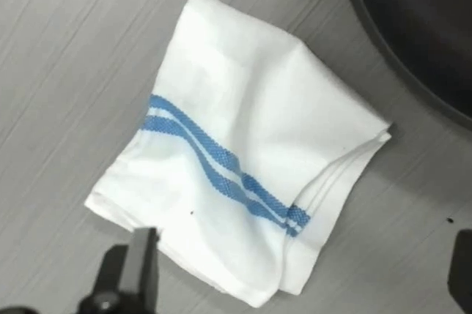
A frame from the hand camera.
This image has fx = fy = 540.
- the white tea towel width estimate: 14.8 cm.
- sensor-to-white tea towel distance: 36.2 cm.
